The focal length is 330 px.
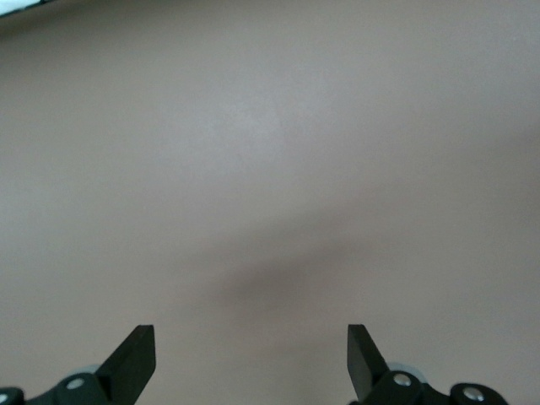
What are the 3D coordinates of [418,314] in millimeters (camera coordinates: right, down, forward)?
(267, 199, 598)

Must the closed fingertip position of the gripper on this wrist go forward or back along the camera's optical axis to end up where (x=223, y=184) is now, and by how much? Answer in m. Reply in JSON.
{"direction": "forward", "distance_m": 0.400}

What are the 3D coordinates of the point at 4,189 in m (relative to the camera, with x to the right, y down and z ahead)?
(-0.464, -0.029, 0.561)

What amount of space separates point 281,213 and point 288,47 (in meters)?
0.277

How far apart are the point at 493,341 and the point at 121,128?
772mm

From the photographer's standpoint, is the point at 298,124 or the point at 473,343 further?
the point at 473,343

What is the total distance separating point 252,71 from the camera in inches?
21.30

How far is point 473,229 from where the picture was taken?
0.579 meters

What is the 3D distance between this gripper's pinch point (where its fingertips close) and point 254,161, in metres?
0.419

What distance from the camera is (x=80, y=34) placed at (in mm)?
530

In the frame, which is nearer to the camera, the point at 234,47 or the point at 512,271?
the point at 234,47

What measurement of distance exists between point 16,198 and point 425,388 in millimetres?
679

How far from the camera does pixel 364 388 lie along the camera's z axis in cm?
12.5

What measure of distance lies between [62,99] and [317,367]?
65.2cm

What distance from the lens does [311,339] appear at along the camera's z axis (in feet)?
1.974

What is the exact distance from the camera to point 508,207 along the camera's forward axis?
57.4 cm

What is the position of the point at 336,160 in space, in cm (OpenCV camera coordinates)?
(10.9, -7.8, 56.1)

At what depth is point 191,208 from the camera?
1.866ft

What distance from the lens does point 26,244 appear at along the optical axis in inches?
22.58

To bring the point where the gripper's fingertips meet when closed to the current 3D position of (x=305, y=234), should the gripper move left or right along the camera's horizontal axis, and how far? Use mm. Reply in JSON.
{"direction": "right", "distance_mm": 69}

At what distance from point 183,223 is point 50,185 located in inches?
9.40

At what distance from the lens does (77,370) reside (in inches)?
23.80

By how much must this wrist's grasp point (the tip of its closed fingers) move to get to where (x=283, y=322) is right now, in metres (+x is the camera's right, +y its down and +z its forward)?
(0.029, 0.151, 0.433)

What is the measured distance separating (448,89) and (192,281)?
1.814 feet
